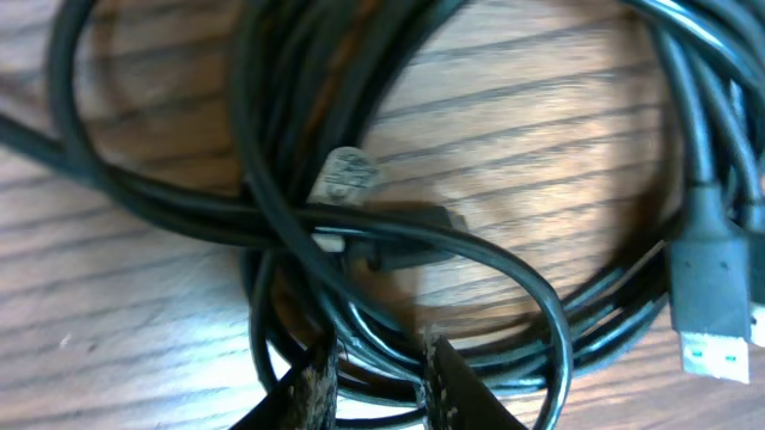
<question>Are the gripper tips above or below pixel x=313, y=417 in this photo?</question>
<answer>above</answer>
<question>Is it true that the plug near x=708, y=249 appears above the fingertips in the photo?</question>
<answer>yes</answer>
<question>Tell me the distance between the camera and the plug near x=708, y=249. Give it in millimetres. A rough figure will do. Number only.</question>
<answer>91</answer>
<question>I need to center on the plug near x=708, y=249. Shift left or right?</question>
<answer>right</answer>
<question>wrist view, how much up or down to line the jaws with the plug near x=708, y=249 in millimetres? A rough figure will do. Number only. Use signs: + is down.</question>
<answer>-25</answer>
